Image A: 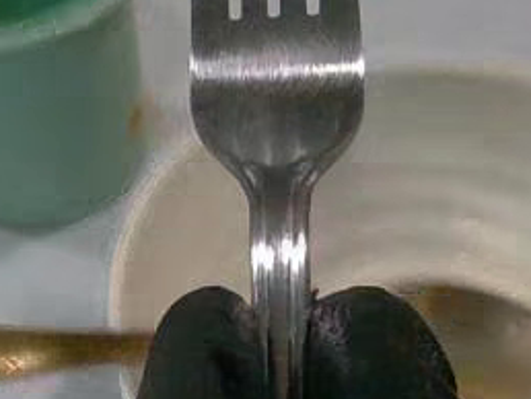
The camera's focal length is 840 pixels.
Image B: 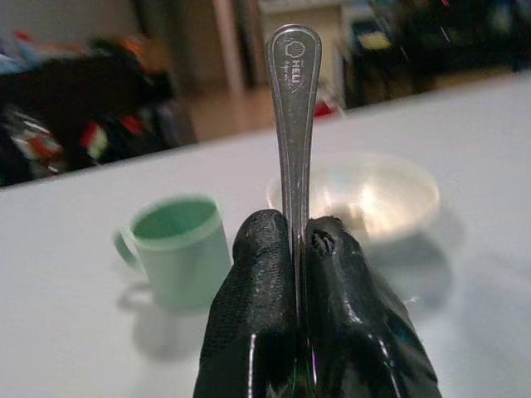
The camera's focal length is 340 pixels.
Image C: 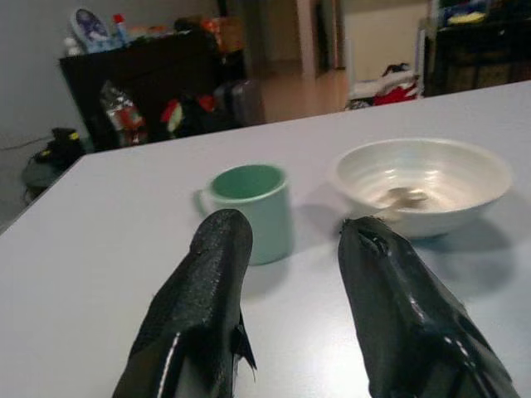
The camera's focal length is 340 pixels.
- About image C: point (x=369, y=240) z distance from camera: 7.8 centimeters
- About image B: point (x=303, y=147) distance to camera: 10.1 centimeters
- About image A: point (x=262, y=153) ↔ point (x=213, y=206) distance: 10.9 centimeters
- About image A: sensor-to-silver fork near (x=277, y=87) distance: 11.7 centimeters
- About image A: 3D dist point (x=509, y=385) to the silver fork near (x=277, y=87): 13.8 centimeters
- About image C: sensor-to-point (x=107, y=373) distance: 26.4 centimeters
